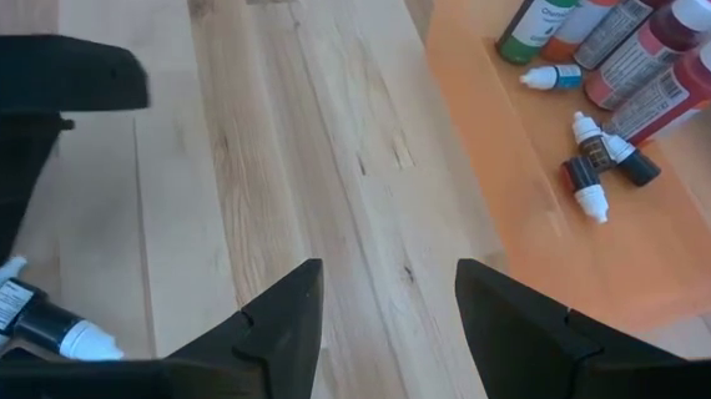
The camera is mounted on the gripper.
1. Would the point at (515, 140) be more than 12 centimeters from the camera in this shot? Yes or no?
Yes.
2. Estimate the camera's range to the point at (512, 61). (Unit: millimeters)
Looks like 333 millimeters.
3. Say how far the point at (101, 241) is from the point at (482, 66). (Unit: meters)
About 0.243 meters apart.
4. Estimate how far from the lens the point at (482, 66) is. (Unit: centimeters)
Maybe 24.6 centimeters.
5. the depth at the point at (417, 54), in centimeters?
It's about 32.5 centimeters away.
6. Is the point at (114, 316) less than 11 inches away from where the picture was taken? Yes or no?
Yes.
